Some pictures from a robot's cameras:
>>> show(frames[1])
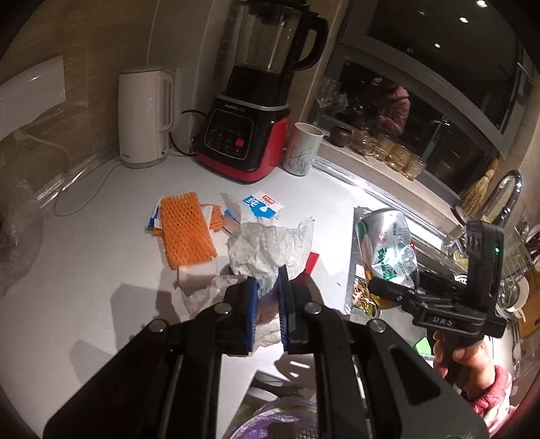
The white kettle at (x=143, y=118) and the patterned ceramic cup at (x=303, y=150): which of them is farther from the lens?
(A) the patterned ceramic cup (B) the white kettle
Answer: A
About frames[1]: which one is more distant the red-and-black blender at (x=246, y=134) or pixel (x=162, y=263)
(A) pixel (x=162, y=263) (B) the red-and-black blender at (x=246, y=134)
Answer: B
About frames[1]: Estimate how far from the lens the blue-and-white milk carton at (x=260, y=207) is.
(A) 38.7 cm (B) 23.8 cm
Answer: A
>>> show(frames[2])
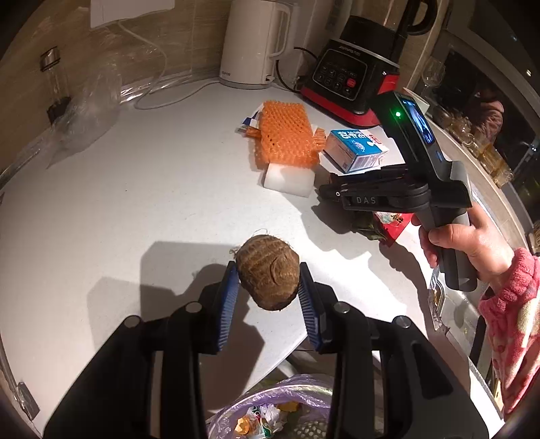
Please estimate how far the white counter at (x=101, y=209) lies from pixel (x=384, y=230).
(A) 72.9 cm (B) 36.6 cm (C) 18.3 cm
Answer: B
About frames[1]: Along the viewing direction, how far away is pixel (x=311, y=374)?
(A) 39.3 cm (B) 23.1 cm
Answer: B
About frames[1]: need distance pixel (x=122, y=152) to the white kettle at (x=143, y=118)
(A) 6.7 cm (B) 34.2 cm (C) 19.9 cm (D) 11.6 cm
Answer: D
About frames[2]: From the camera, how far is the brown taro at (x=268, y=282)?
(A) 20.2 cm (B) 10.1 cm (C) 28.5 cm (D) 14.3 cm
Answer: B
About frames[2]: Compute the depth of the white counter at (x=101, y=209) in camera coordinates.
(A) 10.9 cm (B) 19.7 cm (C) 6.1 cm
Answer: B
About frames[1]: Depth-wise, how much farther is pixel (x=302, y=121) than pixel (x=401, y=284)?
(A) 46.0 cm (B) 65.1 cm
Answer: A
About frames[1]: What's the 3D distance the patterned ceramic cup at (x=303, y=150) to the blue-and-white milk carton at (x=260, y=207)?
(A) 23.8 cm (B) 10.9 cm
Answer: A
